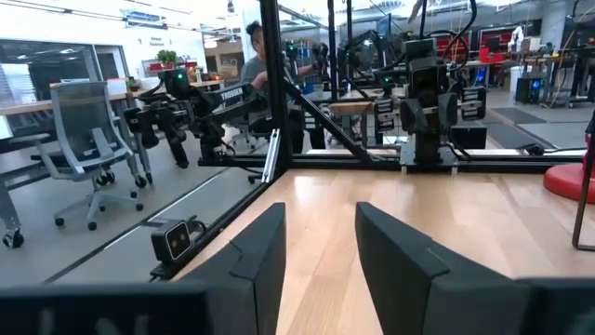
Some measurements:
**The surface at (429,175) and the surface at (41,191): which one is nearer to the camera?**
surface at (429,175)

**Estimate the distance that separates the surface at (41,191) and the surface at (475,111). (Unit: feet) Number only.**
13.5

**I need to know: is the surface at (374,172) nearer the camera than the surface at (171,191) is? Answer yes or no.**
yes

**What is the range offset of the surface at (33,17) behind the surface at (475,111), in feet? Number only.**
10.7

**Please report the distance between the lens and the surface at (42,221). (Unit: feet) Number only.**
8.2

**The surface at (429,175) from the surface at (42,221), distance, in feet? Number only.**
10.1

